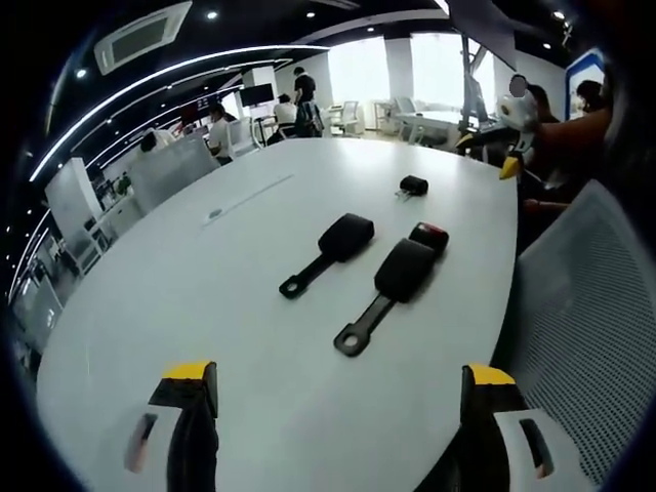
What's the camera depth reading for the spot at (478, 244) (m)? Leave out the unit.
0.280

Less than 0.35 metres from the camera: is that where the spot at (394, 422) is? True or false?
True

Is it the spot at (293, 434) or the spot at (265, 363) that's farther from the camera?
spot at (265, 363)

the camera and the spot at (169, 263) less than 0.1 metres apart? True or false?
False

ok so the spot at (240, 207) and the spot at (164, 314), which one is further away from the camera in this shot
spot at (240, 207)

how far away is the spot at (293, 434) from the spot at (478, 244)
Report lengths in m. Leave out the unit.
0.338

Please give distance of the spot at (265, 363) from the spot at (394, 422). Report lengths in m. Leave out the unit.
0.137

